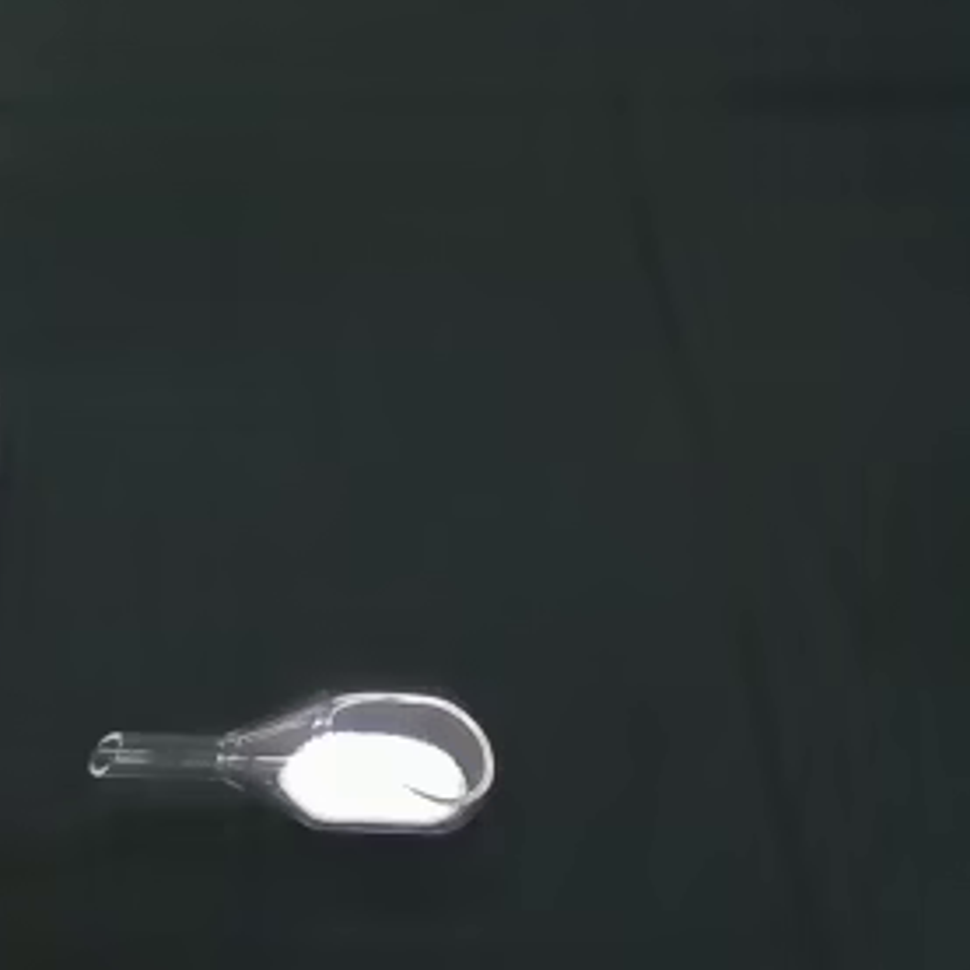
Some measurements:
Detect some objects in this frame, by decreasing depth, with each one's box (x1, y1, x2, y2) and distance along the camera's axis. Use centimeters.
- clear scoop: [88, 693, 494, 833], 56.8 cm
- white powder: [280, 732, 469, 830], 56.6 cm

